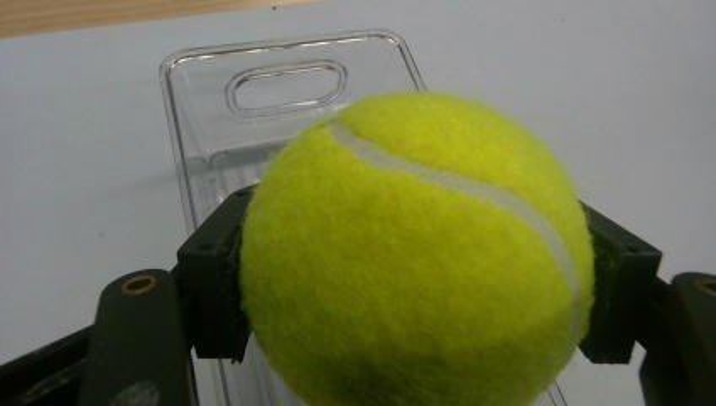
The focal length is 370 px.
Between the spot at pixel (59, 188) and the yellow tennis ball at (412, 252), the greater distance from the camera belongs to the spot at pixel (59, 188).
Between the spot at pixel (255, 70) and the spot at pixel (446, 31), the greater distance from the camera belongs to the spot at pixel (446, 31).
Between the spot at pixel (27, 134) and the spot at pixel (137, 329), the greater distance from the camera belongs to the spot at pixel (27, 134).
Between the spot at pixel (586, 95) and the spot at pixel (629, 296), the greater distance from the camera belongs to the spot at pixel (586, 95).
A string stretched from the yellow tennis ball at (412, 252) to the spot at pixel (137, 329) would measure 4 cm.
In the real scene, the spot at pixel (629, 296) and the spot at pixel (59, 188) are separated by 24 cm, point to point.
